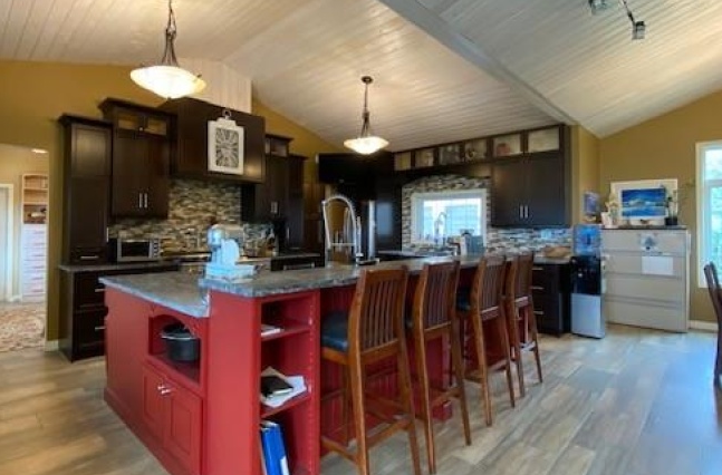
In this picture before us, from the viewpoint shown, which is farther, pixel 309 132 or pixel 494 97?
pixel 309 132

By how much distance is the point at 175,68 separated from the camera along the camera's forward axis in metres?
2.89

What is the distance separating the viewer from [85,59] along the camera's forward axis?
414 cm

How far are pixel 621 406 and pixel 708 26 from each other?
3549 millimetres

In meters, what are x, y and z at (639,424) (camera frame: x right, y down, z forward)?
(1.80, 1.21, 3.06)

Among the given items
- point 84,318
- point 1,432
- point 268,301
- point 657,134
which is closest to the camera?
point 268,301

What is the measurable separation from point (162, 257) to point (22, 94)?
82.5 inches

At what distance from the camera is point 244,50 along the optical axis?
4778mm

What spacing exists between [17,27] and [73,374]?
286cm

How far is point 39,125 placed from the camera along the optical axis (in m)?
4.02

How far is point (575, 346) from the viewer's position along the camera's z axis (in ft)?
16.5

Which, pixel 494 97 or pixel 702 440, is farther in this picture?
pixel 494 97

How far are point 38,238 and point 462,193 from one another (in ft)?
23.1

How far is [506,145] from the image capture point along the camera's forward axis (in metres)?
6.18

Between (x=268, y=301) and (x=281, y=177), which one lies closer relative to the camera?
(x=268, y=301)

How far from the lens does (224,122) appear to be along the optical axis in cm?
487

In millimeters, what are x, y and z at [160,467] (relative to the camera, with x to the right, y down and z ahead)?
(-1059, 1205, 2213)

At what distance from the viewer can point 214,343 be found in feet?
6.28

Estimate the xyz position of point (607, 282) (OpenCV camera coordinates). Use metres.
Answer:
(3.30, 0.60, 6.24)

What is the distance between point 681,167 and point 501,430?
521cm

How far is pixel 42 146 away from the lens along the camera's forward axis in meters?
4.05

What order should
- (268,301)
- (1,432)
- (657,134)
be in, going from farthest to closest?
(657,134)
(1,432)
(268,301)

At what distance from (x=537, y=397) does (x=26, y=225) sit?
7.78 meters
